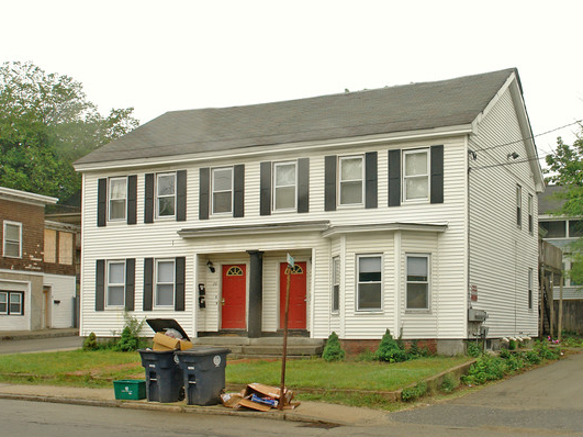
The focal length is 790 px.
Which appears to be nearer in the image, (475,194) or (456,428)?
(456,428)

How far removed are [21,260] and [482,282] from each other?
24175 millimetres

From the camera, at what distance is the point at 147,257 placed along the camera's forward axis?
25.2 metres

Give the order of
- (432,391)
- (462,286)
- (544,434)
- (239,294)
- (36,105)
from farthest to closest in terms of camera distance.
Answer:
(36,105), (239,294), (462,286), (432,391), (544,434)

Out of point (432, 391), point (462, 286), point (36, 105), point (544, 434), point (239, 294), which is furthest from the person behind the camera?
point (36, 105)

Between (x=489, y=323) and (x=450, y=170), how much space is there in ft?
15.4

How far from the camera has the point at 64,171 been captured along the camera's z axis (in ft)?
182

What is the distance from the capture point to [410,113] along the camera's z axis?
73.9 ft

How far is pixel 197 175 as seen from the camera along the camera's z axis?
971 inches

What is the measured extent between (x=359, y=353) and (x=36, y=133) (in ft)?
134

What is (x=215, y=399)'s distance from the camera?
14156 mm

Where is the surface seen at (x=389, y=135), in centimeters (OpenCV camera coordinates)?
(263, -223, 2130)

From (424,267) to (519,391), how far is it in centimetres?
552

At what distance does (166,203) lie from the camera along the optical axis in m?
25.2

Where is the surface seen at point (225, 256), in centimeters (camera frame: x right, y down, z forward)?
(-201, 116, 2440)

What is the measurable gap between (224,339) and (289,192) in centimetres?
465

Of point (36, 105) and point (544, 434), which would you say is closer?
point (544, 434)

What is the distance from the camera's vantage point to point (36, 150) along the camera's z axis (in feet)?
179

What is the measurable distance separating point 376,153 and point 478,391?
26.0 ft

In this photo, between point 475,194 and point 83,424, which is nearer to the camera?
point 83,424

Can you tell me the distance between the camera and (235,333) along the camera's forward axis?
947 inches

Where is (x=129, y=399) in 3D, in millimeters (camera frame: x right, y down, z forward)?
(-3018, 3357, 14905)

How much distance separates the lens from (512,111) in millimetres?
25494
